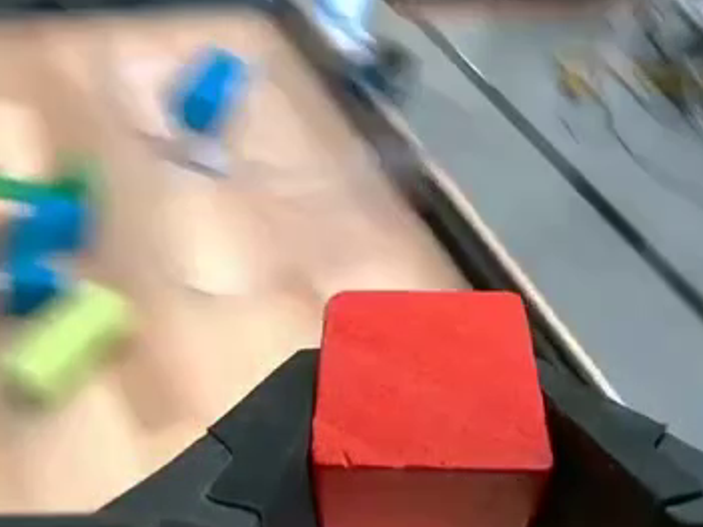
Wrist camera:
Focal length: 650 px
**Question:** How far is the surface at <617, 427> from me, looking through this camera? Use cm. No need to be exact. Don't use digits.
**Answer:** eight centimetres

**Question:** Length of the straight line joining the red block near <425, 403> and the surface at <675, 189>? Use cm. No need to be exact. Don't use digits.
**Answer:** two hundred thirty centimetres

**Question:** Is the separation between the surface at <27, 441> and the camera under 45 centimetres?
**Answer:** yes

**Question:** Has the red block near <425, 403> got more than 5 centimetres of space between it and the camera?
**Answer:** yes

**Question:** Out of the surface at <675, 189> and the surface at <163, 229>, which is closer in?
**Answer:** the surface at <163, 229>

